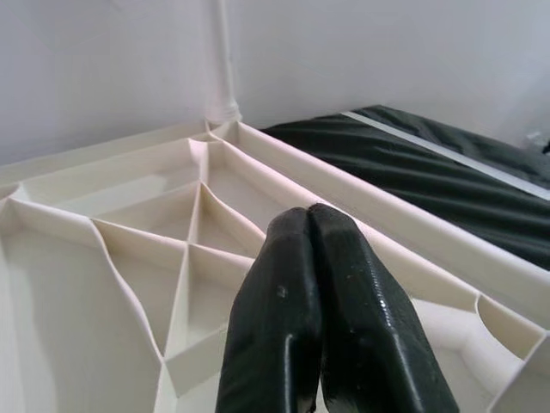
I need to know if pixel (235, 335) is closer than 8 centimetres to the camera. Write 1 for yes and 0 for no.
1
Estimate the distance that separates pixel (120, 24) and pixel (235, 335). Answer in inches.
~17.3 inches
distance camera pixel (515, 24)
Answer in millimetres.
753 millimetres.
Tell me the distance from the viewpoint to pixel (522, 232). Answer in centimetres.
32.1 centimetres.
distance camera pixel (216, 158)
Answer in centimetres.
40.7 centimetres from the camera.
